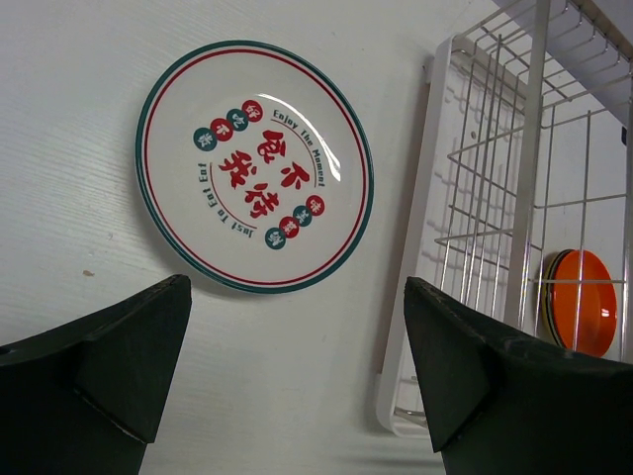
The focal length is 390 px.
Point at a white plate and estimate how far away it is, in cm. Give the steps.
Position in the image: (253, 160)
Opposite edges: (196, 51), (312, 283)
Apparent size = √((312 - 196)² + (283 - 51)²) = 259 px
True size ≈ 19.6 cm
Depth = focal length · true size / apparent size = 390 · 19.6 / 259 = 29.5 cm
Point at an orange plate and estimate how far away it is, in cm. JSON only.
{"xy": [598, 306], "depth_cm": 55.4}
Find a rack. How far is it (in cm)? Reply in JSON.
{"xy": [524, 180], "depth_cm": 29.3}
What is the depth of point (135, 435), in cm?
10.4
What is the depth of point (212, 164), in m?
0.299
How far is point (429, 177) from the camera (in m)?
0.392
